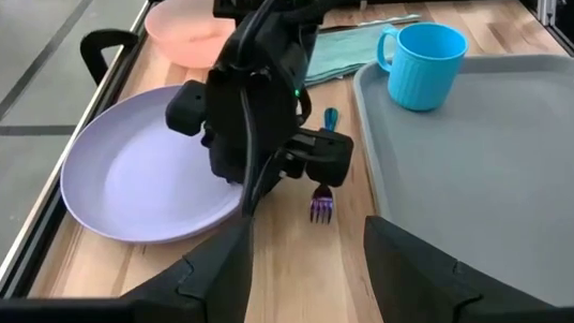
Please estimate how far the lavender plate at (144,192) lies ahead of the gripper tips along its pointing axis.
The lavender plate at (144,192) is 28.9 cm ahead.
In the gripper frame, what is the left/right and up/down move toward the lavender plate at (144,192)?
It's 18.0 cm to the left and 10.9 cm down.
